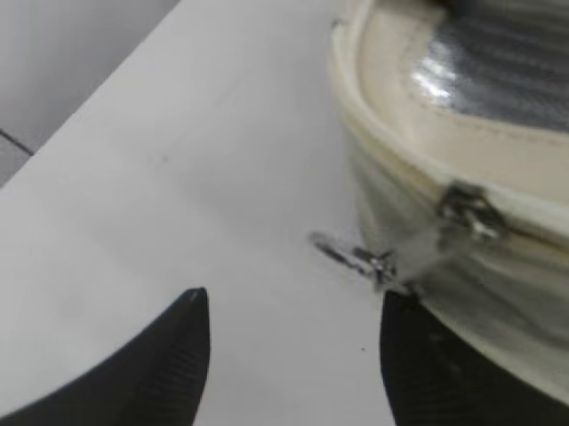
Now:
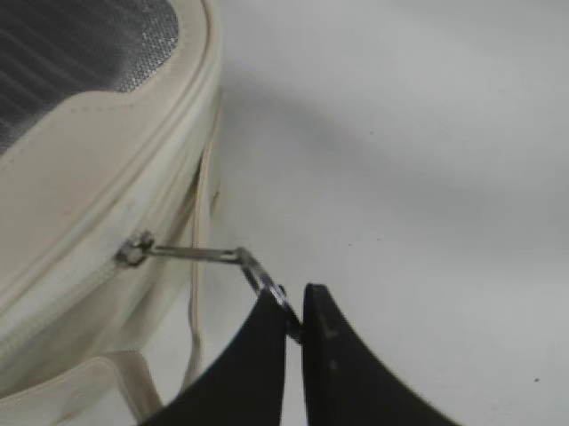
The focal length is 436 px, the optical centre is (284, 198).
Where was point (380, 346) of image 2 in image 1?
out of view
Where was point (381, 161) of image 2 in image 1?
out of view
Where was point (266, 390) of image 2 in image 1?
on the gripper
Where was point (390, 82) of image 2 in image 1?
out of view
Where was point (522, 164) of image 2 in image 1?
out of view
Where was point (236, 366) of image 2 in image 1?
on the gripper
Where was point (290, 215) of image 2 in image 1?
out of view
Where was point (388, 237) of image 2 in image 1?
out of view
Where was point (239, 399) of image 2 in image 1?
on the gripper
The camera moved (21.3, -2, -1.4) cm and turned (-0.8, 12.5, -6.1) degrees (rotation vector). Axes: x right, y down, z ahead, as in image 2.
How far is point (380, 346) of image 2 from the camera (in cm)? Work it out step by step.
Same point in image 1: out of view, so can't triangulate
Estimated depth ~ 23.0 cm
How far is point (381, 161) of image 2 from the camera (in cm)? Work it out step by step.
Same point in image 1: out of view, so can't triangulate
Estimated depth ~ 28.1 cm
